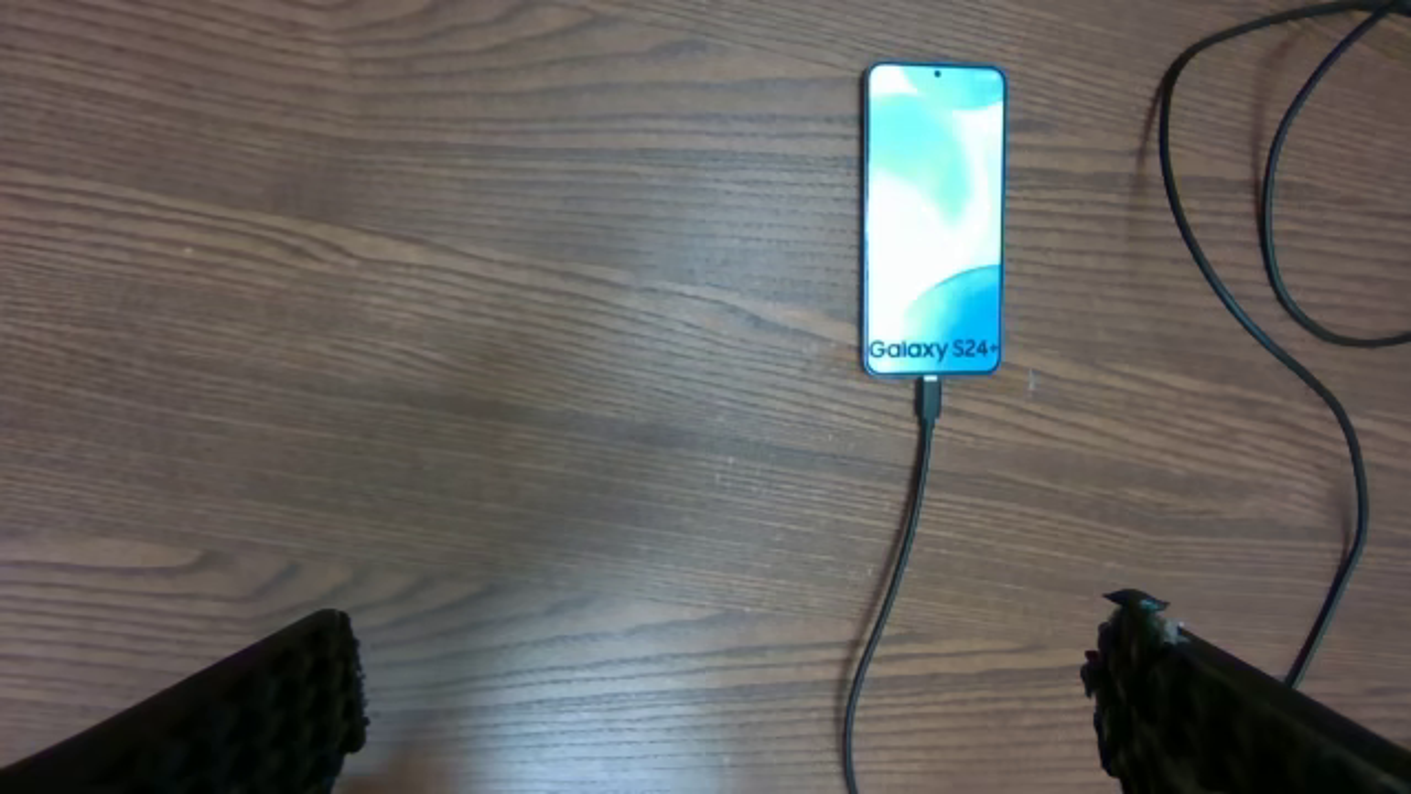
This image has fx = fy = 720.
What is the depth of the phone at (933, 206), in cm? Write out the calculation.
Real size ≈ 15.7 cm
Opposite edges: (930, 374), (936, 63)
Size in the image = √((936 - 930)² + (374 - 63)²) = 311 px
Depth = focal length × real size / size in the image = 720 × 15.7 / 311 = 36.3 cm
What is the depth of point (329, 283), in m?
0.34
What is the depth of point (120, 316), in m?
0.33
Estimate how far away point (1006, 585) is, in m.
0.40
